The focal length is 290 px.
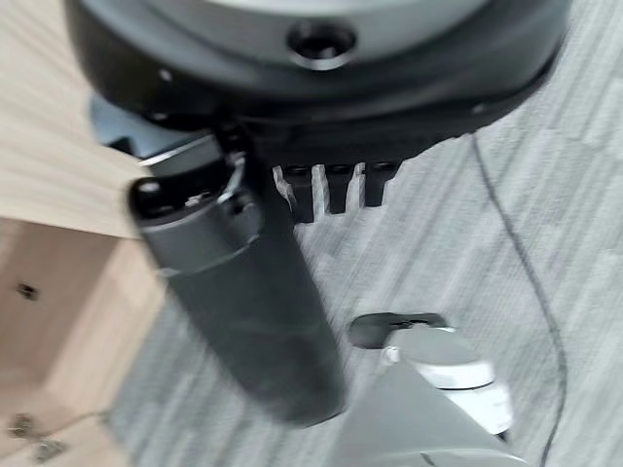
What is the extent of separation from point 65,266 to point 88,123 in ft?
1.322

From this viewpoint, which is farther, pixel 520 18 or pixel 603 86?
pixel 603 86

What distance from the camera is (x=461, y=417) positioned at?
0.192m

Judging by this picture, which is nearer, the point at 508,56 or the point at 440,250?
the point at 508,56

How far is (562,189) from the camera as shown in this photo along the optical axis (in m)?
0.571

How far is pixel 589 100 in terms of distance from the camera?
575 mm

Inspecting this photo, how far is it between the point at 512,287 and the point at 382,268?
24.8 cm

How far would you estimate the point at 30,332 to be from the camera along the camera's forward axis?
585 millimetres

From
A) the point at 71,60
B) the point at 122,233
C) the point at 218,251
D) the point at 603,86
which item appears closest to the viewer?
the point at 218,251

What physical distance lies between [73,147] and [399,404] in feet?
1.299

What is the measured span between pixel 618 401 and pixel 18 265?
1.188 m

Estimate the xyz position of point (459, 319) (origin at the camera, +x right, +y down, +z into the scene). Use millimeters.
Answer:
(289, 149, 572)

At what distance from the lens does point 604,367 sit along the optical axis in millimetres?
538

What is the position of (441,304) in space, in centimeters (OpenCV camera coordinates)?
(25.6, 12.0, 57.8)

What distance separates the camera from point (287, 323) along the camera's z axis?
77 millimetres

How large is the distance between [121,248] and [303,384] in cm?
60.5

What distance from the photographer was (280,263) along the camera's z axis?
0.071 m

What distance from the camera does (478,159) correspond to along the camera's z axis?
1.933ft

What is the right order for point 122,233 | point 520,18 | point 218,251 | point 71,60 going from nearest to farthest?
point 520,18, point 218,251, point 71,60, point 122,233

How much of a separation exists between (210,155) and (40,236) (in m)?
0.751

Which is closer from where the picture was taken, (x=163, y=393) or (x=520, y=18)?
(x=520, y=18)

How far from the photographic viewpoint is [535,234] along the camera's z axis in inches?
22.47

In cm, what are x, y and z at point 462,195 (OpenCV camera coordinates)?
(30.3, -9.5, 58.8)
